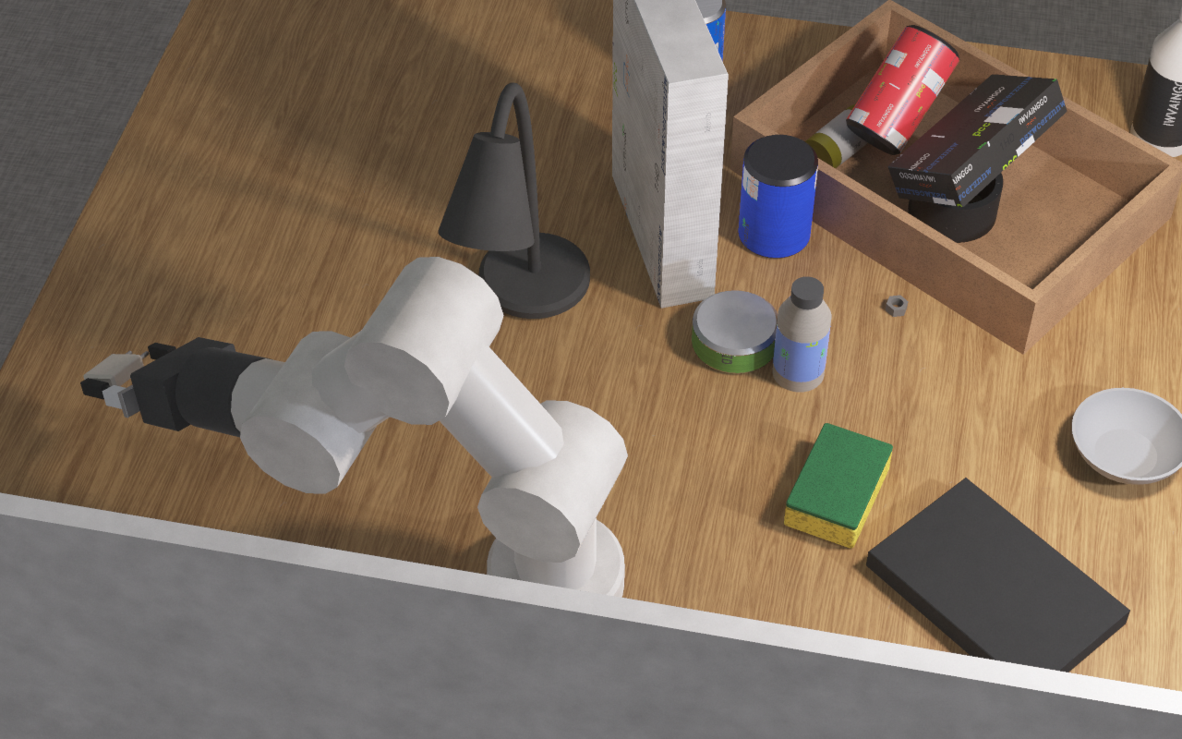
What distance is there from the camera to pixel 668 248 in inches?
78.28

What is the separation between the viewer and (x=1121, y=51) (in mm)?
3575

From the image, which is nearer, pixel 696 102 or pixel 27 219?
pixel 696 102

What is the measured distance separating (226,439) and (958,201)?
74.7 cm

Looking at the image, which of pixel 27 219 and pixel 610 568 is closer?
pixel 610 568

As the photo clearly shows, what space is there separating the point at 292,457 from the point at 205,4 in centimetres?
86.4

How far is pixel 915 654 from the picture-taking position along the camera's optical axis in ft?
5.107

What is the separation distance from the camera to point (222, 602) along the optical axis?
1.679 metres

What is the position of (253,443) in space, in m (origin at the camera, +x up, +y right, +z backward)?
(-0.061, -0.278, -1.691)

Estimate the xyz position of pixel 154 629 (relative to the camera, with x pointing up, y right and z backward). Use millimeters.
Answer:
(-219, -368, -1733)

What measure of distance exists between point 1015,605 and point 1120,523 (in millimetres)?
157

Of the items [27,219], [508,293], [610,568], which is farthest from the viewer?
[27,219]

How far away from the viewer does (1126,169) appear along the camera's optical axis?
2.123m

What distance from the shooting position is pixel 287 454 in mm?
1681

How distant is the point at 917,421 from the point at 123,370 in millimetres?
742

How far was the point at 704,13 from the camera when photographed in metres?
2.161

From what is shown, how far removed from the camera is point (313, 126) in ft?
7.312
